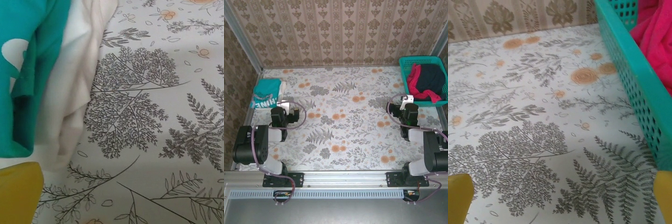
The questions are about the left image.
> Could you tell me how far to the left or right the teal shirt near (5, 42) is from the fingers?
left: 72 mm
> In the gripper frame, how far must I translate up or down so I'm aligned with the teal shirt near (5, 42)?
up: 48 mm
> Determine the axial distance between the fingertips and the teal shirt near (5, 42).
38 mm
